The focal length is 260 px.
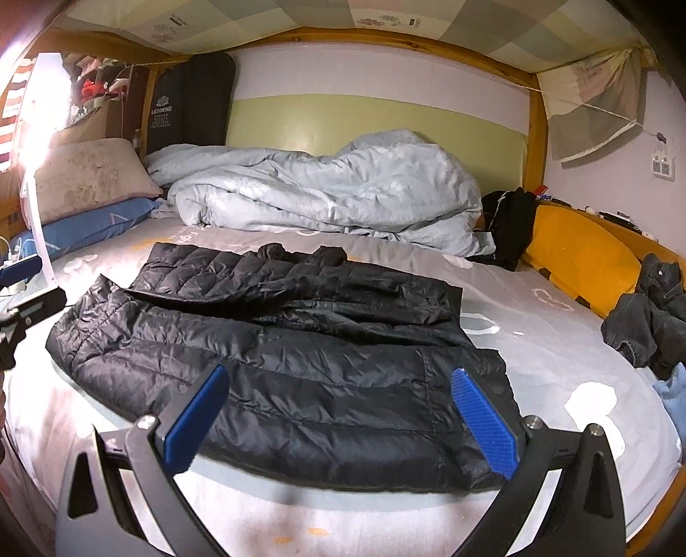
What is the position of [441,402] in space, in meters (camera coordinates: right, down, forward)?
(0.078, 0.088, 0.180)

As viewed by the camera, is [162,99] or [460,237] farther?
[162,99]

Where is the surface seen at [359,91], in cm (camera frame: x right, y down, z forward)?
(7.7, -82.8, 86.4)

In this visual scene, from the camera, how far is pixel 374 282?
334 mm

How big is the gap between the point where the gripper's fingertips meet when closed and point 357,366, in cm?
8.4

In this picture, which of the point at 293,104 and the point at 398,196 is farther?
the point at 293,104

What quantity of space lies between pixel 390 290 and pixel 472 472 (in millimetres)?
236

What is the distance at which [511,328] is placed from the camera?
34.0 centimetres

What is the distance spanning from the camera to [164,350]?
191mm

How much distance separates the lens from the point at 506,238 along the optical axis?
716mm

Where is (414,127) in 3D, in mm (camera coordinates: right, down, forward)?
(304, -673, 913)

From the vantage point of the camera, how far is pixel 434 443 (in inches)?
6.01

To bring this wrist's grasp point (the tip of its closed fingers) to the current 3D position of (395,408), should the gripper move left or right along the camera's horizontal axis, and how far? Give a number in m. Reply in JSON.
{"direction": "right", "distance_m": 0.038}

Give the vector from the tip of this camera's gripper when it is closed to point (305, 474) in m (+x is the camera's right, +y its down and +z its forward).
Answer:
(-0.024, 0.081, 0.008)

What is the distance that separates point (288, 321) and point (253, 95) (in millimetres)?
1125

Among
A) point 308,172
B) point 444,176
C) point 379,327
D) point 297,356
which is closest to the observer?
point 297,356

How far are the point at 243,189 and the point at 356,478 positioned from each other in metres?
0.761

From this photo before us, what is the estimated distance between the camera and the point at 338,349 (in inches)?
8.85

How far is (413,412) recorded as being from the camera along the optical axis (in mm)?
169

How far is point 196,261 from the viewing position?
374 mm

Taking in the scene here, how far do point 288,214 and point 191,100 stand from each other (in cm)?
85.5

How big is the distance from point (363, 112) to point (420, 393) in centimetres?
108.5

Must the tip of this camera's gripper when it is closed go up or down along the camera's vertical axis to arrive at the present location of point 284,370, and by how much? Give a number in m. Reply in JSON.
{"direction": "down", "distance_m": 0.028}

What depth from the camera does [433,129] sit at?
907 mm

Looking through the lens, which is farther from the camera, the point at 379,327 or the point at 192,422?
the point at 379,327

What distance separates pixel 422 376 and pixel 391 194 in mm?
587

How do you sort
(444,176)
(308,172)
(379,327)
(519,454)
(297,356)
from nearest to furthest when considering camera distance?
(519,454)
(297,356)
(379,327)
(444,176)
(308,172)
